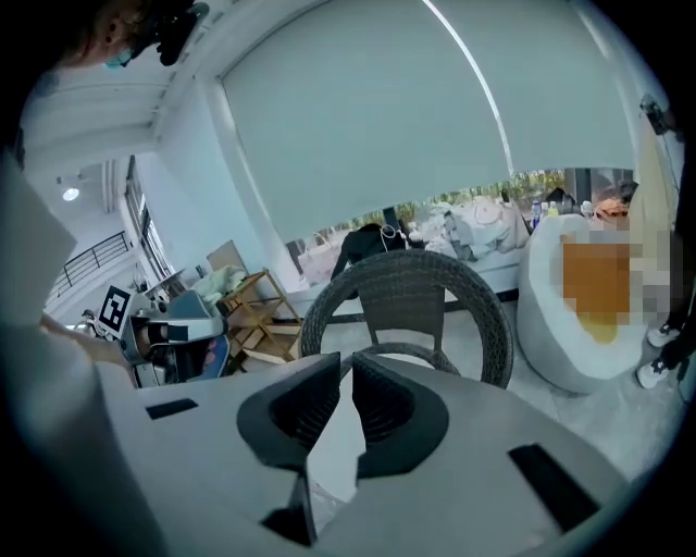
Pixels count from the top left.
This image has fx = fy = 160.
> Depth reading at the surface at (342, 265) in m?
0.858 m
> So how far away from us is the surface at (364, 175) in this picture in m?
0.911 m
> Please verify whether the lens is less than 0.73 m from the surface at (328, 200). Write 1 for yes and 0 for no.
0
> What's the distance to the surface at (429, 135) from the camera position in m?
0.697 m
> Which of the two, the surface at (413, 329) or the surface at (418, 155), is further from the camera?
the surface at (418, 155)
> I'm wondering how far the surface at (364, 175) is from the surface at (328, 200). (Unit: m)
0.288 m
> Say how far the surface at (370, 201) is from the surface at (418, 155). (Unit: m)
0.400 m
